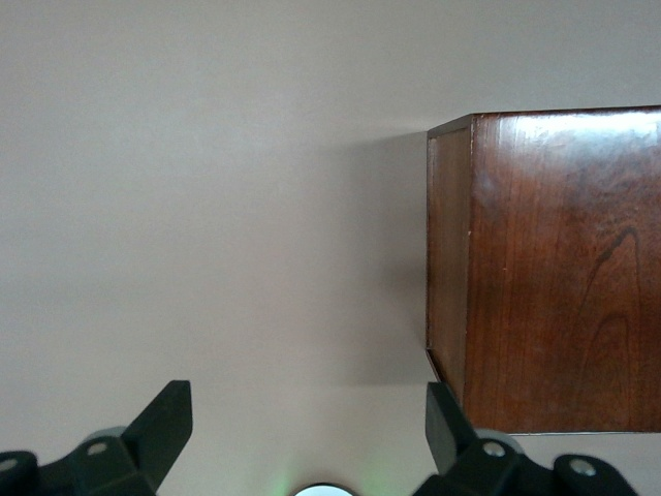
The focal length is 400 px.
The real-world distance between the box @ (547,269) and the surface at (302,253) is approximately 34.4 cm.
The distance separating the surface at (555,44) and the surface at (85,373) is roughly 88.6 cm.
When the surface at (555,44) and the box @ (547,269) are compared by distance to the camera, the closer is the box @ (547,269).
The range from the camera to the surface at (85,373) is 67.3 cm.
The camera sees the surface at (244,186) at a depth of 60.1 cm.
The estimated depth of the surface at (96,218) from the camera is 61.7 cm.
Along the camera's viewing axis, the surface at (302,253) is 61.9 cm out.
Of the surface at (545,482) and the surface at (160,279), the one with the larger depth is the surface at (160,279).
